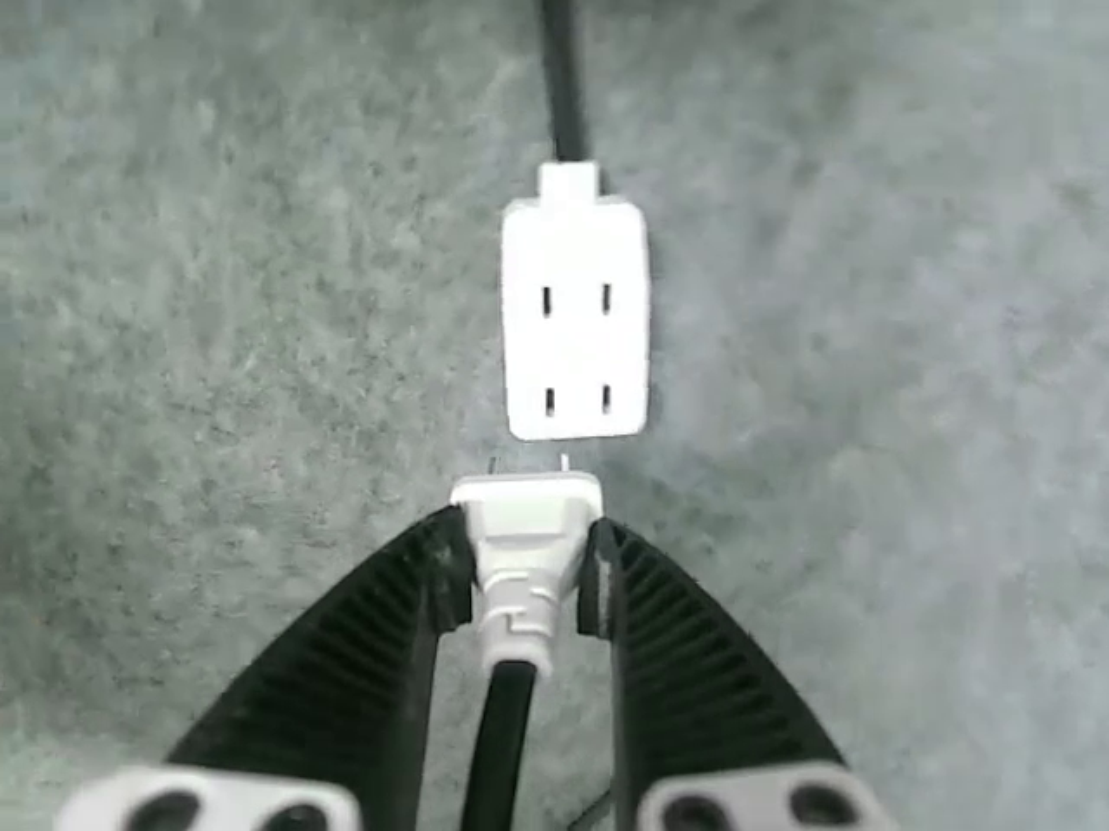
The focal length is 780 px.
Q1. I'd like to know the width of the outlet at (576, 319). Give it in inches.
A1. 1.1 in

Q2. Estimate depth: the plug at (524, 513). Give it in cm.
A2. 13.1 cm

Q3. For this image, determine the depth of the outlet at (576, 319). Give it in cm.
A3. 15.1 cm

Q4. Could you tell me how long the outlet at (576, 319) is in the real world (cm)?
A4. 5.3 cm

